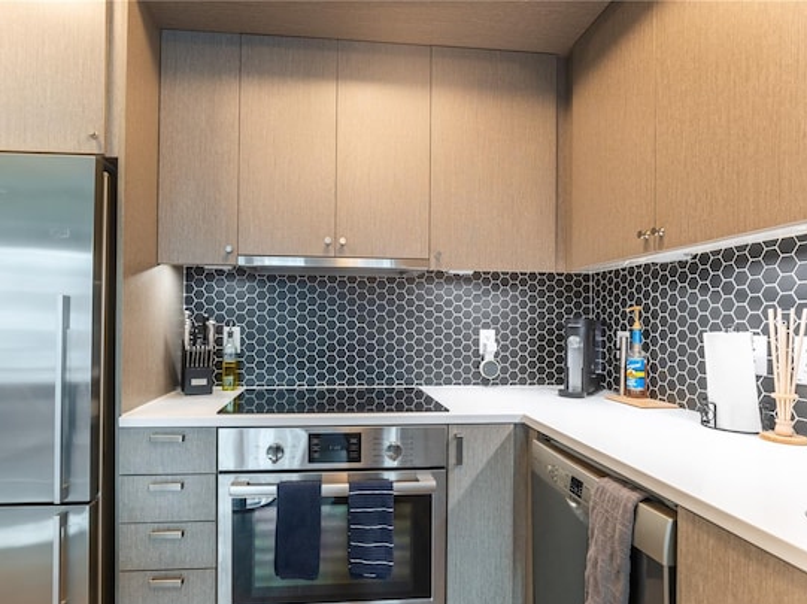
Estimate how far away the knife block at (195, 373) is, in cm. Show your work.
Edge pixels: (198, 345), (197, 395)
True size ≈ 20.5 cm
Apparent size = sqrt((198 - 197)^2 + (395 - 345)^2) = 50 px
Focal length ≈ 450 px
Distance = focal length * true size / apparent size = 450 * 20.5 / 50 = 184.5 cm
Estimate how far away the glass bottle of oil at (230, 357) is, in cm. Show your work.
Edge pixels: (231, 325), (229, 390)
True size ≈ 28.7 cm
Apparent size = sqrt((231 - 229)^2 + (390 - 325)^2) = 65 px
Distance = focal length * true size / apparent size = 450 * 28.7 / 65 = 198.7 cm
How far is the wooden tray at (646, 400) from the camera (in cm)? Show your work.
Edge pixels: (606, 395), (677, 408)
True size ≈ 27.5 cm
Apparent size = sqrt((677 - 606)^2 + (408 - 395)^2) = 72 px
Distance = focal length * true size / apparent size = 450 * 27.5 / 72 = 171.9 cm
